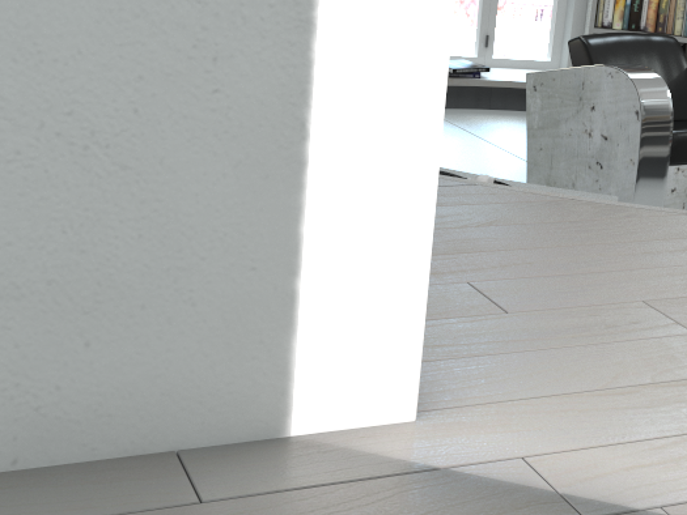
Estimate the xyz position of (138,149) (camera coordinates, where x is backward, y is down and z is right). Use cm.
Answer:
(-118, -11, -21)

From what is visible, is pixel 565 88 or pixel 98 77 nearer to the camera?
pixel 98 77

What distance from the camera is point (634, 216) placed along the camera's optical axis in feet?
7.58

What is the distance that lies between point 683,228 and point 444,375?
0.91 meters

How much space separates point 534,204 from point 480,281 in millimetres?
497

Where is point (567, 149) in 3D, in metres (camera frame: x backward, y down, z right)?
(-4.59, -0.43, 0.89)

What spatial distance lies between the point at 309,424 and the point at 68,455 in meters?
0.27

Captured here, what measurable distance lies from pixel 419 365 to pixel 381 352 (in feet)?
0.18

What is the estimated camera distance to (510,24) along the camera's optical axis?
3328 centimetres

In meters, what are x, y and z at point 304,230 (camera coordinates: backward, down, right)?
(-1.28, -0.03, -0.04)

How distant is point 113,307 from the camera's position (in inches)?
48.2

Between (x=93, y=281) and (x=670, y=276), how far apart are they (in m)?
1.12

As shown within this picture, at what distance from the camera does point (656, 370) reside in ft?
5.29

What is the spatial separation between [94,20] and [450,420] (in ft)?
2.12

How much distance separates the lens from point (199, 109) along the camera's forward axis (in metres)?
1.19

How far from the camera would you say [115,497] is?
1.21 m

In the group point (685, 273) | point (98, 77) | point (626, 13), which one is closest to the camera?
point (98, 77)

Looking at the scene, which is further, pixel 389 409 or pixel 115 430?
pixel 389 409

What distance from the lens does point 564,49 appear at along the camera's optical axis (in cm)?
696

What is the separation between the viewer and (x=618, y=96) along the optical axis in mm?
4288

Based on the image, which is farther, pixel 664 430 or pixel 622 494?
pixel 664 430

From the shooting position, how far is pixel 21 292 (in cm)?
118

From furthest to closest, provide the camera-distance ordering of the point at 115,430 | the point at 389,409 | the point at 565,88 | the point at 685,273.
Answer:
1. the point at 565,88
2. the point at 685,273
3. the point at 389,409
4. the point at 115,430
